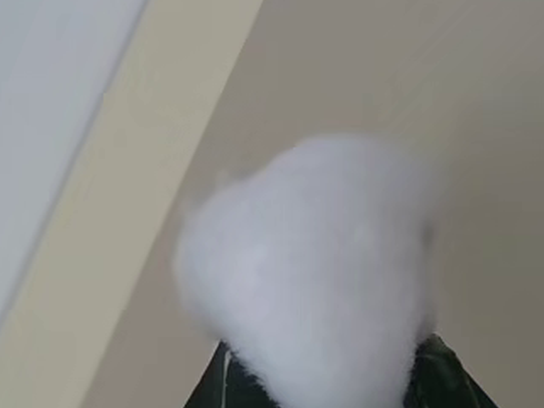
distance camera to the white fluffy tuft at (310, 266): 0.072 m
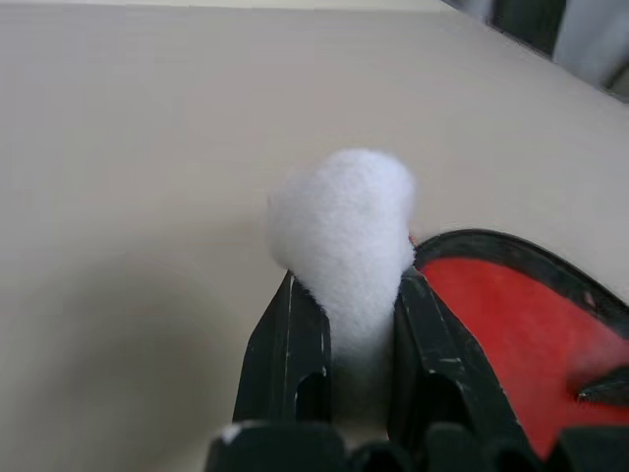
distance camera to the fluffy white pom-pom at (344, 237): 0.068 m
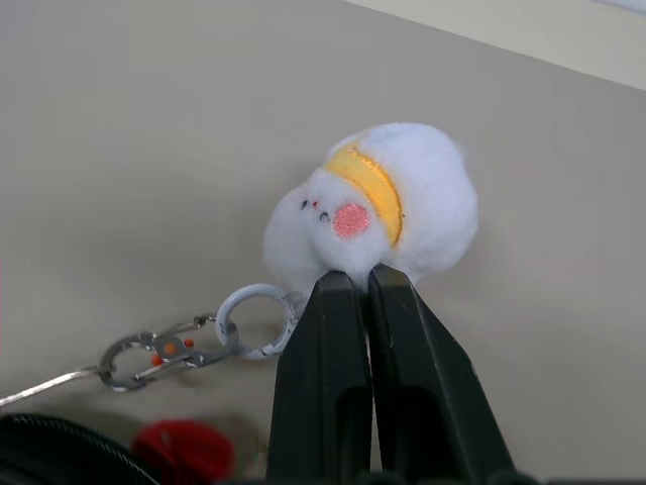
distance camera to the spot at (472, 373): 0.064 m
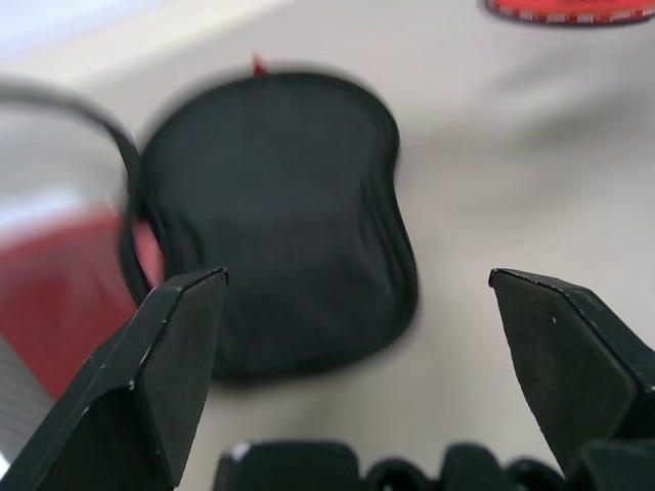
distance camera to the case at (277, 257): 0.215 m
